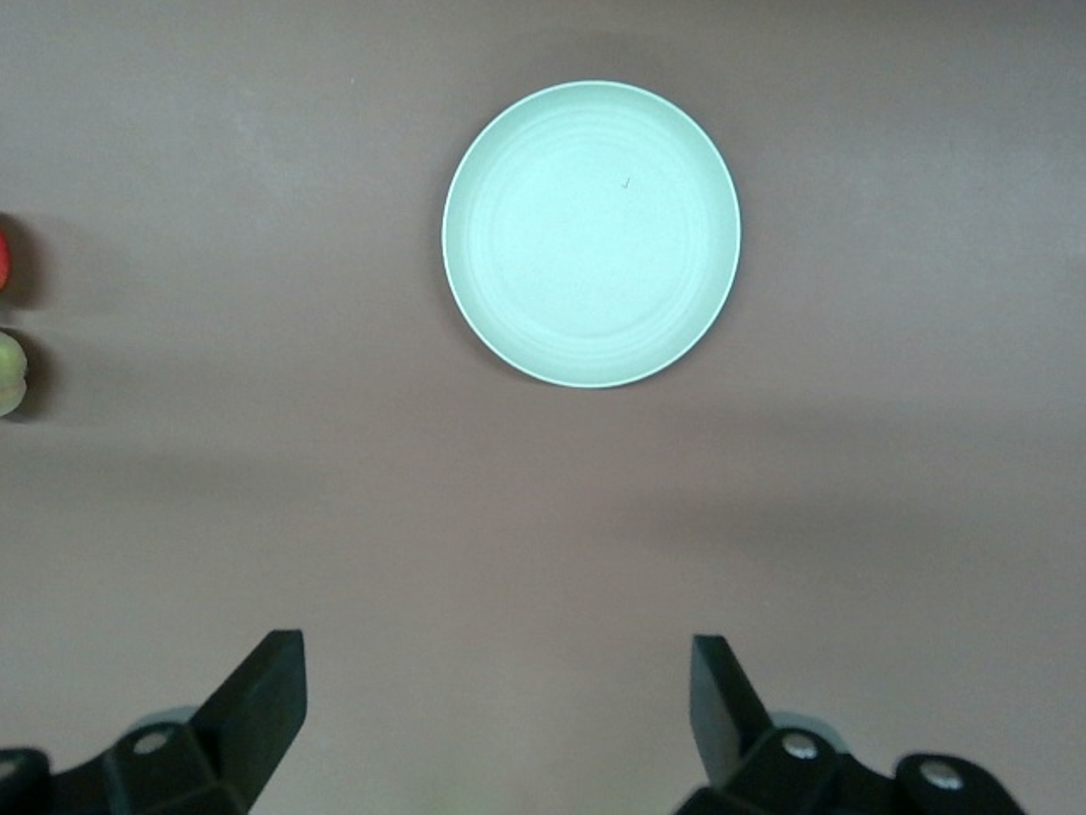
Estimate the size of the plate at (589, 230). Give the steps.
Physical span ≈ 22.5 cm
Opposite edges: (591, 82), (591, 386)
Span in the image = 386 - 82 = 304 px
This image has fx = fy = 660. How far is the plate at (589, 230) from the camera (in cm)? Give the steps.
Depth = focal length * physical span / span in the image = 660 * 22.5 / 304 = 48.8 cm
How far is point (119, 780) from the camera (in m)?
0.10
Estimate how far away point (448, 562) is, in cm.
57.7
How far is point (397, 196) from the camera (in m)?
0.51
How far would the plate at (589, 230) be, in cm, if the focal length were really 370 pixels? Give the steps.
Depth = focal length * physical span / span in the image = 370 * 22.5 / 304 = 27.4 cm
